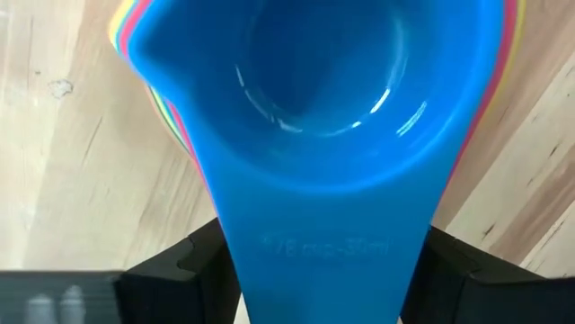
Q1. I'm trying to figure out how much farther back the point at (x=137, y=238) is than the point at (x=395, y=136). Any idea? In millimetres, please.
A1. Roughly 74 millimetres.

Q2. camera distance: the point at (x=372, y=99) less than the point at (x=70, y=203)?
A2. Yes.

Q3. Estimate depth: the point at (x=429, y=304). In millimetres, please.
A3. It's 72 millimetres away.

Q4. Which is further off, the point at (x=48, y=38) or the point at (x=105, y=209)?
A4. The more distant is the point at (x=105, y=209).

Q5. For the log: distance between the point at (x=48, y=38) and the point at (x=70, y=203)? In millimetres, please.
A5. I'd say 71 millimetres.

Q6. How distant is the point at (x=105, y=209) from the point at (x=395, y=136)? In millimetres, please.
A6. Around 132 millimetres.

